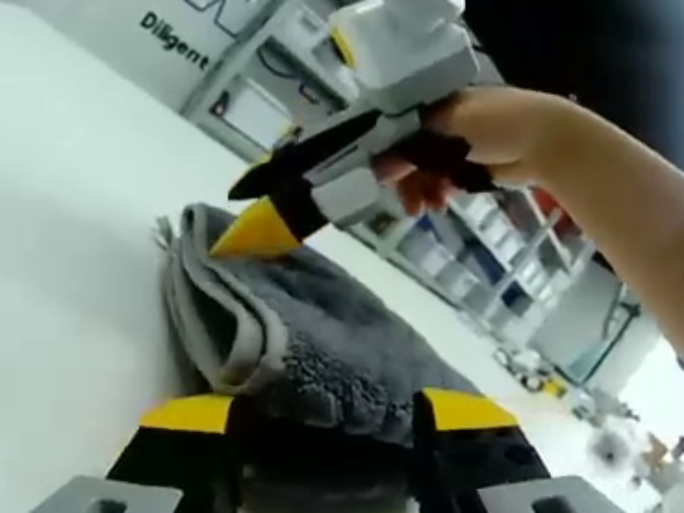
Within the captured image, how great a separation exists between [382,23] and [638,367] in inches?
235.33

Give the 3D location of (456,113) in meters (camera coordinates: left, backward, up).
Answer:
(-0.061, -0.192, 0.074)

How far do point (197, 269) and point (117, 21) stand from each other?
96.33 inches

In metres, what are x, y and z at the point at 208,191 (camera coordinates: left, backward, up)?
(0.158, -0.444, 0.076)

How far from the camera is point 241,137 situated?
6.563ft

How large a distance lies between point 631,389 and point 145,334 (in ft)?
19.506

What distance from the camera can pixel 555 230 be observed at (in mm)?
4521

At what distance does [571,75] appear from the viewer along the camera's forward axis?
2.572 metres

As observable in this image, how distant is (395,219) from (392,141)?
308.9 cm

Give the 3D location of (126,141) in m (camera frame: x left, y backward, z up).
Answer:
(0.231, -0.365, 0.120)

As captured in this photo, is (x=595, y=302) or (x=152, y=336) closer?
(x=152, y=336)

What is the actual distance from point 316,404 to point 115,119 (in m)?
0.434

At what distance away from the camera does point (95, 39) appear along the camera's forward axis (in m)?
1.744

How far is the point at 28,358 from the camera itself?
0.323ft

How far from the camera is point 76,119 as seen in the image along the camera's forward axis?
11.78 inches

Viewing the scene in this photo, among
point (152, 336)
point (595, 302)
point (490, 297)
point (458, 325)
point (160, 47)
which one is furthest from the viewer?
point (595, 302)

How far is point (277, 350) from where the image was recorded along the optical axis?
0.390 feet

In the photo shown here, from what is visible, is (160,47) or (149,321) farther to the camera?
(160,47)

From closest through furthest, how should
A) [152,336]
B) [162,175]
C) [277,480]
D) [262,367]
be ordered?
[262,367]
[277,480]
[152,336]
[162,175]

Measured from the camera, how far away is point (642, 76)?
78.40 inches

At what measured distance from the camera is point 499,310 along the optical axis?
418.8 cm

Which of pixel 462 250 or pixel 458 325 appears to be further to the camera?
pixel 462 250

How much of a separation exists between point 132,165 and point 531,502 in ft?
1.219
